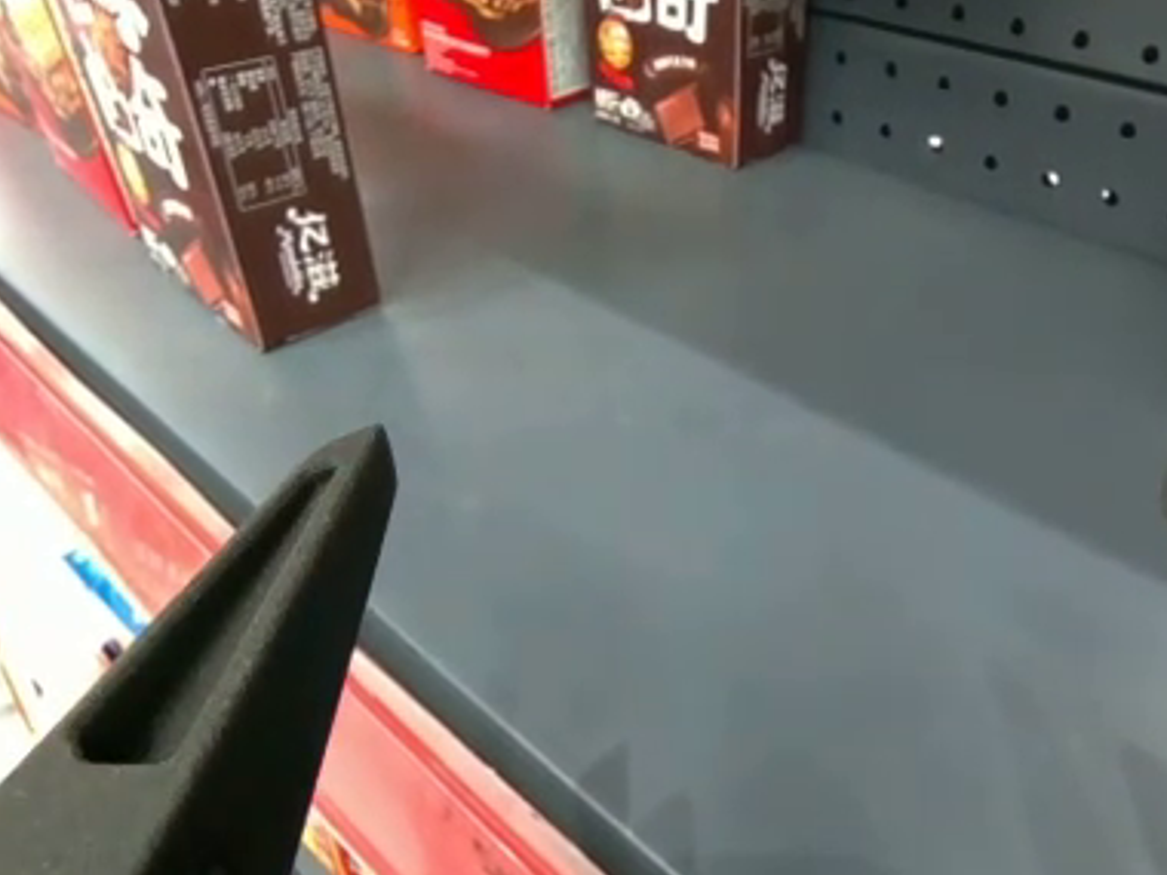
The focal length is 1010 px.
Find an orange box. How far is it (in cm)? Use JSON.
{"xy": [382, 7], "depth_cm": 54.1}
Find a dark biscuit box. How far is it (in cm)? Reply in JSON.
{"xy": [695, 1], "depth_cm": 41.9}
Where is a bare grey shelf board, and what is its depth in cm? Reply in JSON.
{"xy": [784, 400], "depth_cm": 32.5}
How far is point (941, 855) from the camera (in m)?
0.209
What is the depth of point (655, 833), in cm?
21.2
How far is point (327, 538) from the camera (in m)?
0.101
